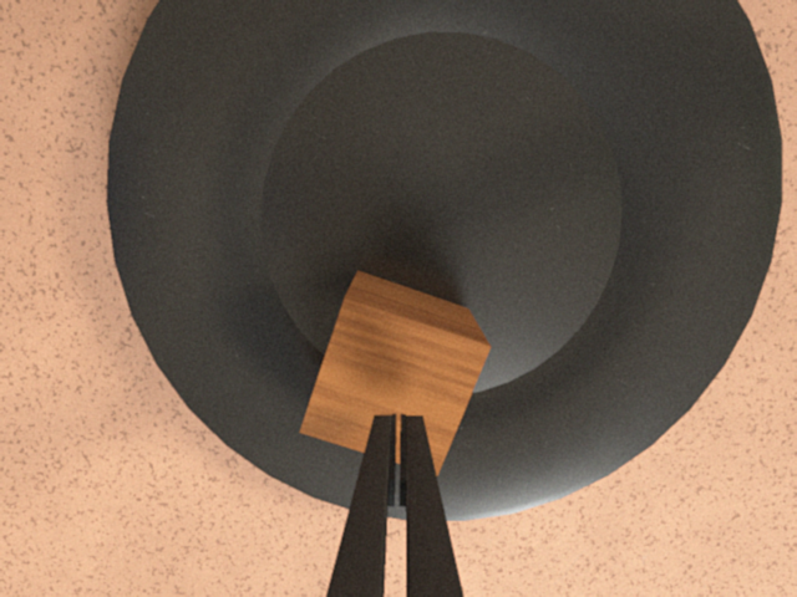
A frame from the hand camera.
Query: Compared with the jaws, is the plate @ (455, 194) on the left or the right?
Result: Going by the photo, right.
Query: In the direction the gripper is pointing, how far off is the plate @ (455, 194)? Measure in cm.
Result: Estimated 5.5 cm.
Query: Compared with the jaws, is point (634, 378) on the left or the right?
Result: Right, I think.
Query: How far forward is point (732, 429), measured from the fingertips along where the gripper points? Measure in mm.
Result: I'd say 60 mm.
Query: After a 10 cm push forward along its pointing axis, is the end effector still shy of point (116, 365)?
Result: No.
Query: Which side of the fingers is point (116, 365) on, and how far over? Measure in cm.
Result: Looks like 11.2 cm to the left.
